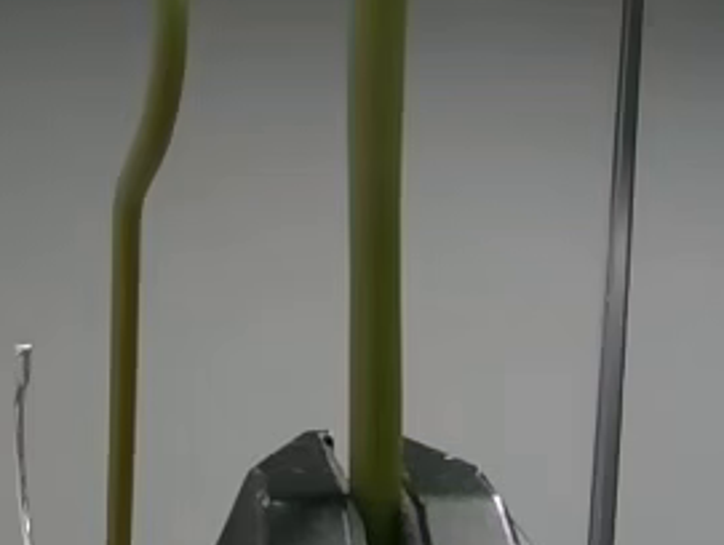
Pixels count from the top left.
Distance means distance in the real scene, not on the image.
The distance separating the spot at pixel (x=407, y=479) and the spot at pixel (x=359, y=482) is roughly 0.004 m.
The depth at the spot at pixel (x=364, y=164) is 0.079 m.
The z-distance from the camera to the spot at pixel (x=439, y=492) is 0.080 m.
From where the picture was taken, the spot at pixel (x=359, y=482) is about 0.080 m away.
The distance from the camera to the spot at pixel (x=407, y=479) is 0.081 m.
